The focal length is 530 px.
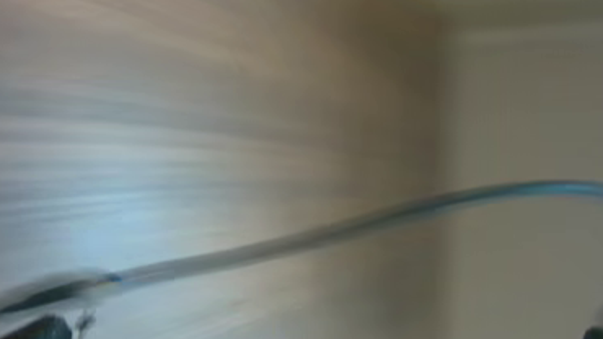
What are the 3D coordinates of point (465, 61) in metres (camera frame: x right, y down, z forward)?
(0.286, -0.189, 0.903)

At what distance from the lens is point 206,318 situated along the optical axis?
1.244ft

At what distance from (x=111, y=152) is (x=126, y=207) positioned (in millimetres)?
34

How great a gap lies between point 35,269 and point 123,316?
0.216 ft

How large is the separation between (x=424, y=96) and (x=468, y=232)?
0.277 meters

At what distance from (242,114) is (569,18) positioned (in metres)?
0.661

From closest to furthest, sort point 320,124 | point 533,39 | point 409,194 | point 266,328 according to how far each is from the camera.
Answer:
point 266,328
point 320,124
point 409,194
point 533,39

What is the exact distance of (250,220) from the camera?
0.417 metres

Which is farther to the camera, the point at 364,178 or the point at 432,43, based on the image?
the point at 432,43

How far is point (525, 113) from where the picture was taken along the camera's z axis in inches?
33.82

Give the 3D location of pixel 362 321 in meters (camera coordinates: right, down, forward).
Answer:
(0.072, 0.178, 0.618)

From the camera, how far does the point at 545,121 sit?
84.6 centimetres

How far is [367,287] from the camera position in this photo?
0.623 m

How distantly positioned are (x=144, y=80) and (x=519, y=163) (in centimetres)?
71.3

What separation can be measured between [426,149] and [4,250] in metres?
0.632

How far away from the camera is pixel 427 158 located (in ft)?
2.626

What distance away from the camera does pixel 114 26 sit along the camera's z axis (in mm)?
300

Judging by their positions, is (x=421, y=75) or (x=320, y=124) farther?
(x=421, y=75)

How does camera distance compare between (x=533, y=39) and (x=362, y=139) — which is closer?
(x=362, y=139)

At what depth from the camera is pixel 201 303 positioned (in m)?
0.373

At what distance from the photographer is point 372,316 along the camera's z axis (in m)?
0.642

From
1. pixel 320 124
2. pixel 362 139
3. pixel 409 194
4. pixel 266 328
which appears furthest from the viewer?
pixel 409 194

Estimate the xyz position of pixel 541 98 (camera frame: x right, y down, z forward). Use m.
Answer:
(0.396, -0.117, 0.846)
